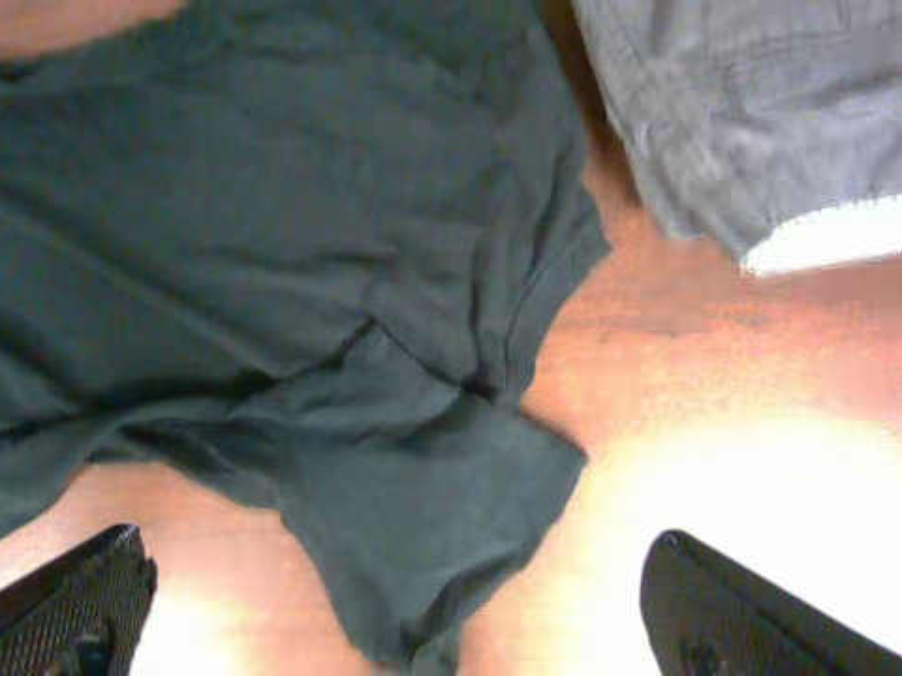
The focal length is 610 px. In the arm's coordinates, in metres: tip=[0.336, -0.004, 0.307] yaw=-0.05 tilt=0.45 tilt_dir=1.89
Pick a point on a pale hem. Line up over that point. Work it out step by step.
Pale hem: at (880, 230)
Spot straight below the gripper: (481, 386)
Offset right in the picture: about 0.221 m
Offset up in the picture: about 0.092 m
Picture right, in the arm's axes = (cos(yaw), sin(yaw)) = (cos(-0.05), sin(-0.05)) = (0.999, -0.050)
Picture up, in the arm's axes = (-sin(yaw), cos(yaw)) = (0.050, 0.999)
Move = offset right * picture right + offset up * picture up = 0.221 * (0.999, -0.050) + 0.092 * (0.050, 0.999) = (0.225, 0.081) m
New position = tip + move = (0.336, -0.004) + (0.225, 0.081) = (0.561, 0.077) m
Distance to move = sqrt(0.225^2 + 0.081^2) = 0.239 m
Lined up already (within 0.02 m)? 0.239 >= 0.02, so no
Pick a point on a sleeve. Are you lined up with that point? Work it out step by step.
Sleeve: at (438, 507)
Spot straight below the gripper: (481, 386)
Offset right in the picture: about -0.026 m
Offset up in the picture: about -0.079 m
Picture right, in the arm's axes = (cos(yaw), sin(yaw)) = (cos(-0.05), sin(-0.05)) = (0.999, -0.050)
Picture up, in the arm's axes = (-sin(yaw), cos(yaw)) = (0.050, 0.999)
Move = offset right * picture right + offset up * picture up = -0.026 * (0.999, -0.050) + (-0.079) * (0.050, 0.999) = (-0.030, -0.078) m
New position = tip + move = (0.336, -0.004) + (-0.030, -0.078) = (0.306, -0.082) m
Distance to move = sqrt((-0.030)^2 + (-0.078)^2) = 0.084 m
Lined up (within 0.02 m)? 0.084 >= 0.02, so no
